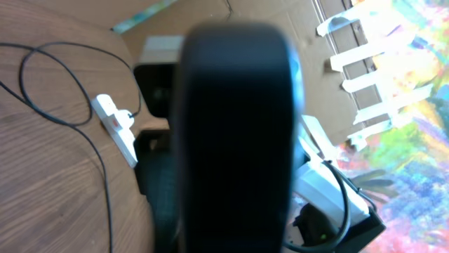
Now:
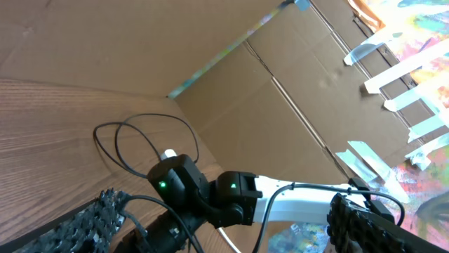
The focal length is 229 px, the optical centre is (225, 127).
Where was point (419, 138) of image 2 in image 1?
[364, 121]
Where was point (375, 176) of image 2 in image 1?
[318, 151]
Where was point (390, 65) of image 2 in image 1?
[358, 43]
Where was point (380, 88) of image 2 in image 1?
[343, 67]
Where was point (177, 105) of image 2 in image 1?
[123, 43]
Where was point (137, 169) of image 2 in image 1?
[53, 114]
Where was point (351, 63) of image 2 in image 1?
[323, 34]
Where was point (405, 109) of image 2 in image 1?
[359, 92]
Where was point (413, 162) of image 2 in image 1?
[352, 143]
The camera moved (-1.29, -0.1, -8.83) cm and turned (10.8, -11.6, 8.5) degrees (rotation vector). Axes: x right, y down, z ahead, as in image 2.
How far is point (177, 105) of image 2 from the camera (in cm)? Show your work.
Match in image 1: (123, 43)
Lens distortion: small
With the camera's turn undone = (123, 43) rotated by (-10.8, 11.6, -8.5) degrees = (171, 104)
Shift in x = 171 - 177 = -6 px, too small to triangulate
Estimated depth ~ 111.8 cm
